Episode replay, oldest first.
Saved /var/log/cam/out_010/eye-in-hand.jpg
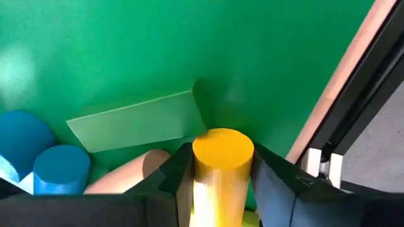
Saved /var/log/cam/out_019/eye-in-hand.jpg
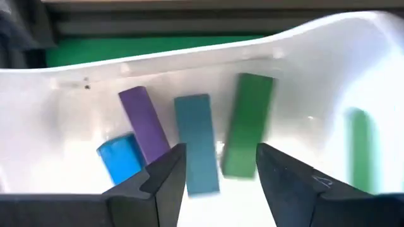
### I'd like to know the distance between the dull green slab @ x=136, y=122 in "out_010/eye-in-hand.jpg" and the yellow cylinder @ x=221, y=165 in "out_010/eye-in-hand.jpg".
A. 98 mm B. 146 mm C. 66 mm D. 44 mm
D

